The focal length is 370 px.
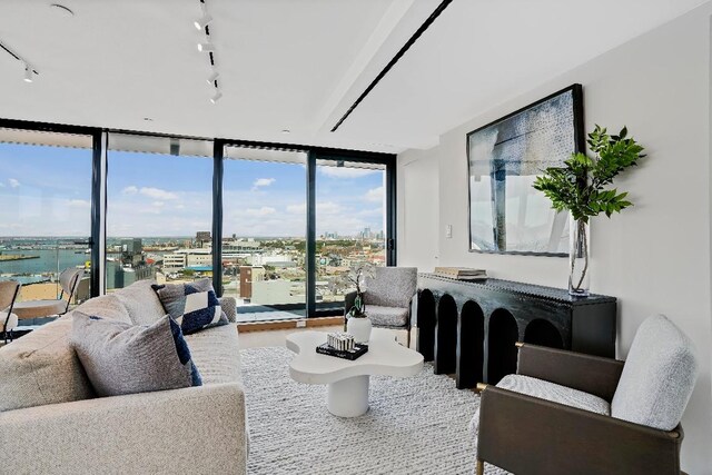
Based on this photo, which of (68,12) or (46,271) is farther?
(46,271)

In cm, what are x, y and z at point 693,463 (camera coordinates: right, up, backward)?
(164, -110, -181)

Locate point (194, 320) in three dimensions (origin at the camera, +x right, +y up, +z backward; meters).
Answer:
(-1.27, -0.66, -2.93)

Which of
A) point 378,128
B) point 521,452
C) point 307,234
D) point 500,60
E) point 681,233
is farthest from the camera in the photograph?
point 307,234

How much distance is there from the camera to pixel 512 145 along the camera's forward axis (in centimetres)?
293

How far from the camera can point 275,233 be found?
5.09 metres

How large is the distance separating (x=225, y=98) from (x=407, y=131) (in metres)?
1.85

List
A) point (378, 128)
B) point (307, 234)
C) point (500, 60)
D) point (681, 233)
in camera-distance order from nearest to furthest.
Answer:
point (681, 233)
point (500, 60)
point (378, 128)
point (307, 234)

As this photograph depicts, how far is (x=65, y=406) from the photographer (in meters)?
1.24

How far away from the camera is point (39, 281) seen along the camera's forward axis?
165 inches

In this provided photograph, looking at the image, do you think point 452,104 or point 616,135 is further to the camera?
point 452,104

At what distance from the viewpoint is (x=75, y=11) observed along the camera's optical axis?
204cm

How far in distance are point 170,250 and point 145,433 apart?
12.6ft

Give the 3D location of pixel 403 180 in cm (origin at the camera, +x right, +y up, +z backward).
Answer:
(69, 83, -544)

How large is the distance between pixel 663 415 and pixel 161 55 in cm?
326

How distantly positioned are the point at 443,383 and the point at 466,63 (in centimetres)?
242

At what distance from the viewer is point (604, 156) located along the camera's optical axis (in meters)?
2.12

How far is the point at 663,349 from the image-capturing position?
142cm

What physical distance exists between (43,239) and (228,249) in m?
1.98

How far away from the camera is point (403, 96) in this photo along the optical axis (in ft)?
9.94

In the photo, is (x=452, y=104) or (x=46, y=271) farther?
(x=46, y=271)

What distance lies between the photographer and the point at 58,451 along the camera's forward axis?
118cm

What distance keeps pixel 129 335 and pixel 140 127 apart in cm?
367
